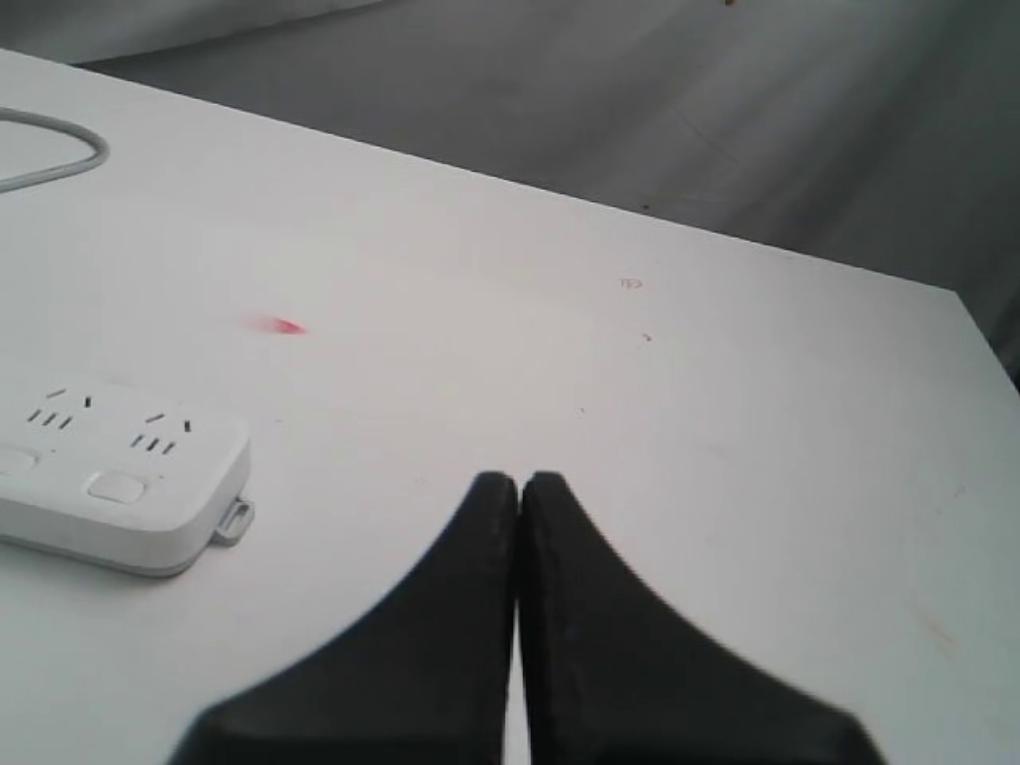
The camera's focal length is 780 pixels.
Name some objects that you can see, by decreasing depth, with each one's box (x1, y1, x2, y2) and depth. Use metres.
gray cable: [0, 107, 110, 194]; 0.566 m
white power strip: [0, 360, 253, 577]; 0.290 m

